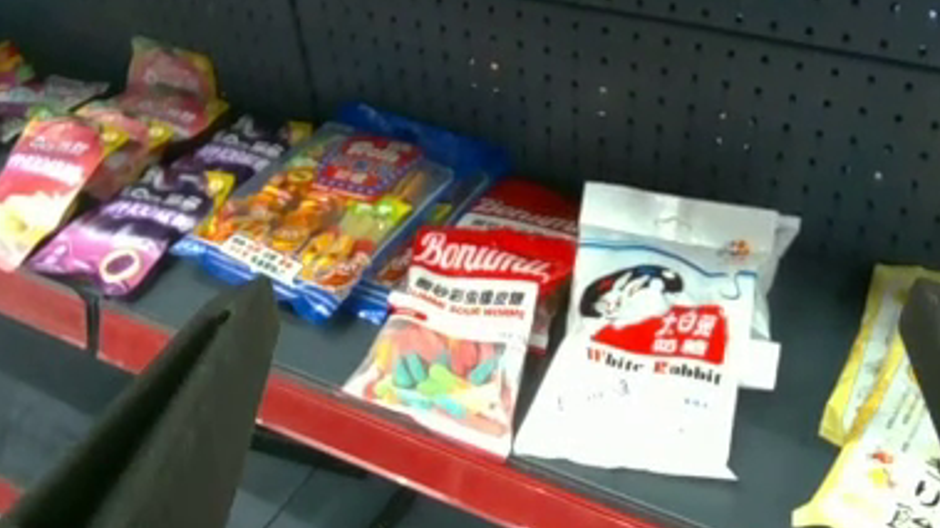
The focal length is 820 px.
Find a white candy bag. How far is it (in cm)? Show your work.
Location: (633, 407)
Opposite edges: (568, 314), (747, 356)
Span in pixels = √((747 − 568)² + (356 − 314)²) = 184 px
Physical span ≈ 12.1 cm
Distance from the camera = focal length × physical span ÷ span in pixels = 820 × 12.1 ÷ 184 = 53.9 cm
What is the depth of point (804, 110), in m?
0.60
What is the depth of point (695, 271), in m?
0.57
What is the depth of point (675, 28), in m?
0.60
